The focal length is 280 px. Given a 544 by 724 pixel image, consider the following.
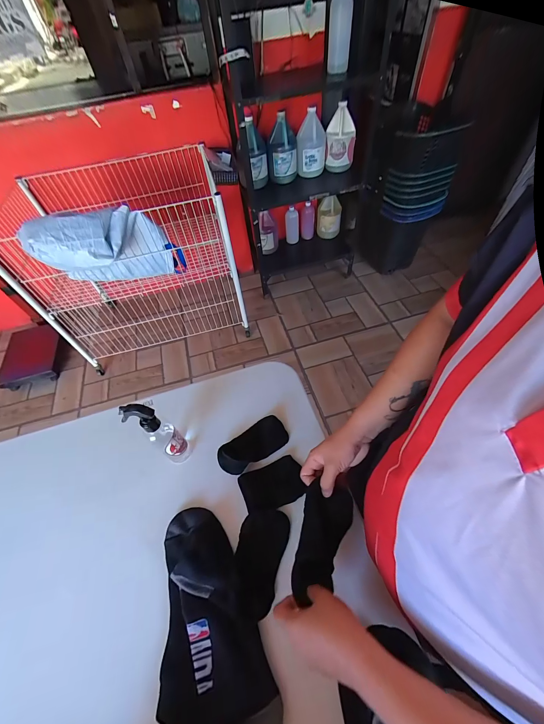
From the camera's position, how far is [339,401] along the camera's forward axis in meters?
1.395

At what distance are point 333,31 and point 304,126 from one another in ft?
1.009

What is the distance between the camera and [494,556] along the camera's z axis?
0.178 m

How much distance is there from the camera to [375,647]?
0.282m

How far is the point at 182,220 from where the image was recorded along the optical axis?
5.259 feet

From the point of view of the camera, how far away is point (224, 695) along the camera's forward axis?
0.365m

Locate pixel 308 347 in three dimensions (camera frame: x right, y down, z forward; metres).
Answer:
(0.206, -0.081, 1.616)

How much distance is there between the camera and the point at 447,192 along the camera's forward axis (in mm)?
1482

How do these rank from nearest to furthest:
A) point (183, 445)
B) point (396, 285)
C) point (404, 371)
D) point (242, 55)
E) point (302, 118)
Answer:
point (404, 371) → point (183, 445) → point (242, 55) → point (302, 118) → point (396, 285)

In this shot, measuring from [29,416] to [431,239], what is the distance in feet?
8.367

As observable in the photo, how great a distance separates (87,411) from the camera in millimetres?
1499

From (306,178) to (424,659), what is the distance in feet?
5.844

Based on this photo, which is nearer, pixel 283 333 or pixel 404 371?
pixel 404 371

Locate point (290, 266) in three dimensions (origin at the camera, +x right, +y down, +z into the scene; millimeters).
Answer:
(116, -613, 1818)

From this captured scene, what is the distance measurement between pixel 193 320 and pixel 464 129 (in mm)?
1696

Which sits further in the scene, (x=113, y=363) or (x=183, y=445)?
(x=113, y=363)

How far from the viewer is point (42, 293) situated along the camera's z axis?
122.3 centimetres

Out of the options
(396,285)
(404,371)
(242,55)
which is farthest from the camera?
(396,285)

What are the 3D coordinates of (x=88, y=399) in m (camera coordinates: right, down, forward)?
(-0.983, 0.199, 1.523)

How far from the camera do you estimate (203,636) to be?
398 millimetres

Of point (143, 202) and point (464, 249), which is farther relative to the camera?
point (464, 249)

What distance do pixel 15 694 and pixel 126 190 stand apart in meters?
1.790

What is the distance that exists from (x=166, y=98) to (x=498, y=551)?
1.739 m
